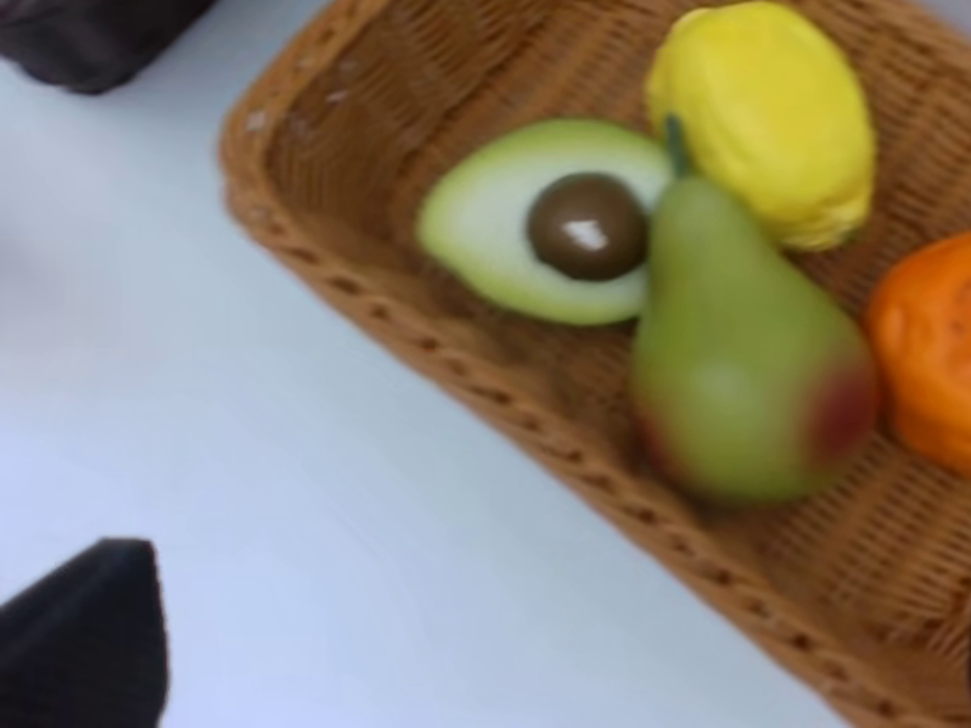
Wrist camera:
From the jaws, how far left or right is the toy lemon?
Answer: 6.2 cm right
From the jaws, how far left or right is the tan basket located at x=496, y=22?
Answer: 2.0 cm left
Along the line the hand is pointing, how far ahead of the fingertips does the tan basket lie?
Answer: 27.3 cm
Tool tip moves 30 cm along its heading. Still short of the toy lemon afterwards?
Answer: no
